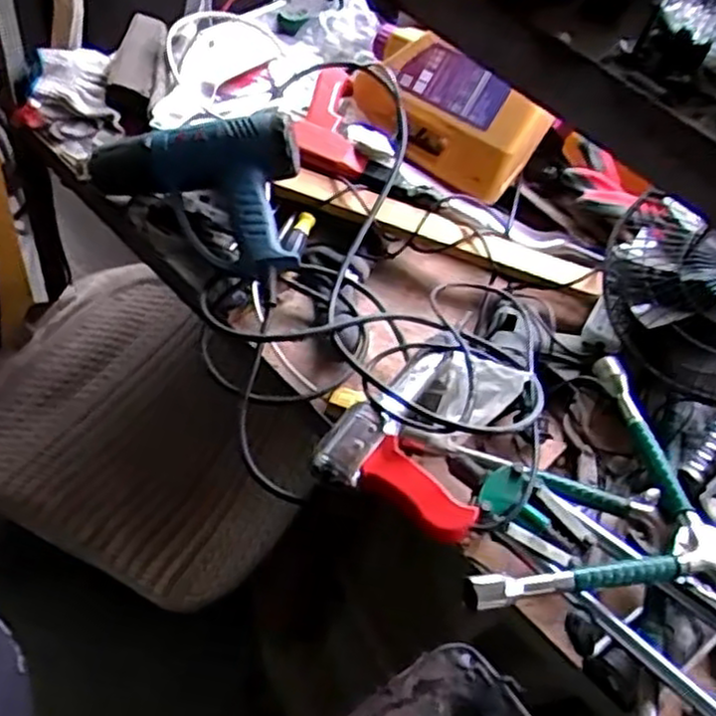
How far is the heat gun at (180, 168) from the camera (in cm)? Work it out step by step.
Endpoints: (87, 169), (299, 169)
Actual span ≈ 22.8 cm
Apparent span = 299 - 87 = 212 px
Focal length ≈ 760 px
Distance from the camera = focal length · actual span / apparent span = 760 · 22.8 / 212 = 81.7 cm
